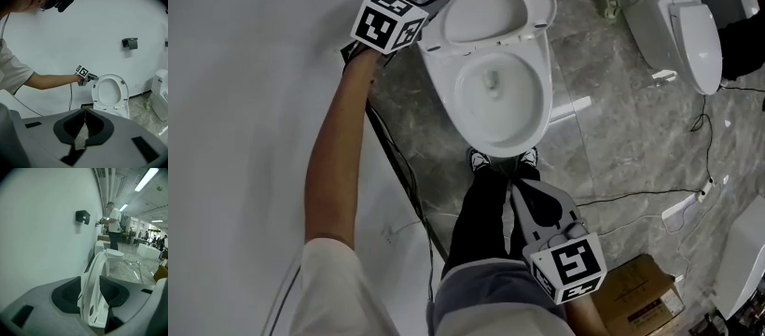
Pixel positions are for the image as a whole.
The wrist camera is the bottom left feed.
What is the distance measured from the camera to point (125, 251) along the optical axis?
7.153 feet

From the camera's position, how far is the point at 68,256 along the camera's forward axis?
1.503 feet

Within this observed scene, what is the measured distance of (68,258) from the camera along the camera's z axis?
476mm

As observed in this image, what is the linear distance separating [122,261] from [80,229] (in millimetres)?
1706

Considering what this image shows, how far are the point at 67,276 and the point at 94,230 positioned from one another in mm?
1405

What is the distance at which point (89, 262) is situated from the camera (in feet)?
4.343

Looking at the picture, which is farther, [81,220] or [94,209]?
[94,209]

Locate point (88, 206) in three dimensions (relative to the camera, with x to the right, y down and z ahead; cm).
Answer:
(5.4, -75.9, 65.6)

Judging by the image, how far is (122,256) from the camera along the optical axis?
92.3cm

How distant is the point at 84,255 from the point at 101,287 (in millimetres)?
828

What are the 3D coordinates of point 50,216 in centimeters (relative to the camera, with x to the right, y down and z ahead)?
(-19.7, -20.3, 22.3)

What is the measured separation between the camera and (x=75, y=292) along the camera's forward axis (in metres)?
0.077

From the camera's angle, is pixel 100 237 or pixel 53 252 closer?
pixel 53 252

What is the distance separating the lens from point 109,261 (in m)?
1.072

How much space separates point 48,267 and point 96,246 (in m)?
0.881

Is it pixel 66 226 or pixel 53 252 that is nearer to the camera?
pixel 53 252

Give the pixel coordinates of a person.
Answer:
(114,225)

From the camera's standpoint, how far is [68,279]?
0.276ft
